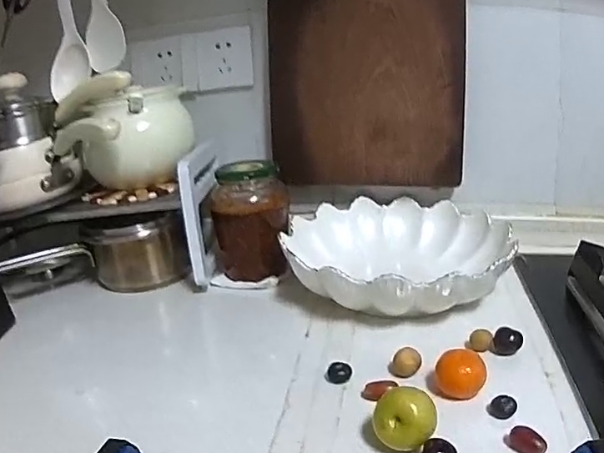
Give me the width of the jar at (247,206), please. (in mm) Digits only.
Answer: 94
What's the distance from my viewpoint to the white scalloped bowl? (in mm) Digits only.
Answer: 693
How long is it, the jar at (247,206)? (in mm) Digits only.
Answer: 154
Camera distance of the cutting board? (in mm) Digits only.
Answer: 612
